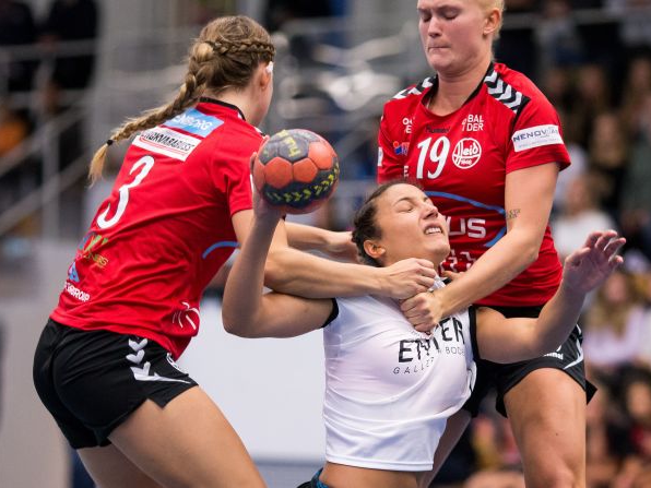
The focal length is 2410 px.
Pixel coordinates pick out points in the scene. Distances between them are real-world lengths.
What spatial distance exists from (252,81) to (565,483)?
1.99 metres

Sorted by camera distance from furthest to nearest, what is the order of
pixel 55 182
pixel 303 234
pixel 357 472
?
1. pixel 55 182
2. pixel 303 234
3. pixel 357 472

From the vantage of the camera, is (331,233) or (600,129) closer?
(331,233)

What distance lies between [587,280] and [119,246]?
167 centimetres

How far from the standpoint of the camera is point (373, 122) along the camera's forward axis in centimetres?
2279

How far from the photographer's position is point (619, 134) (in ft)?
67.3

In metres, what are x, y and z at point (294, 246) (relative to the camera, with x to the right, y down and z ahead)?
(-0.13, 0.01, 10.21)

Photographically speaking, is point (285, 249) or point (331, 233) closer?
point (285, 249)

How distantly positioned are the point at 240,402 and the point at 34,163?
7270 millimetres

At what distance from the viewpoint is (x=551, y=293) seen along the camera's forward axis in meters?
10.1

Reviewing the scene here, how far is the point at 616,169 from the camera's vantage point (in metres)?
20.5

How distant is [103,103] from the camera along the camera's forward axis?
24661 millimetres

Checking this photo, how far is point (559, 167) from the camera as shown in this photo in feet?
31.3

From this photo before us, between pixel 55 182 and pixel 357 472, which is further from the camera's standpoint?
pixel 55 182

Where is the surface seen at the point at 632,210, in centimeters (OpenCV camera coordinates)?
(255, -28, 1995)

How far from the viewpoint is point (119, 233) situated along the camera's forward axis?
8613 millimetres

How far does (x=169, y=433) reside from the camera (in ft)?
27.0

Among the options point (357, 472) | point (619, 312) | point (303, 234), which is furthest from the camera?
point (619, 312)

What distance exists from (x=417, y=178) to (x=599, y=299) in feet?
31.3

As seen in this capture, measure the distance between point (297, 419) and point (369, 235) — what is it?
33.6ft

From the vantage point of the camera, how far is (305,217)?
2152 centimetres

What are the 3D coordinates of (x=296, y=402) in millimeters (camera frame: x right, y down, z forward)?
(-233, 1277, 19427)

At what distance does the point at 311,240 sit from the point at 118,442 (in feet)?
6.27
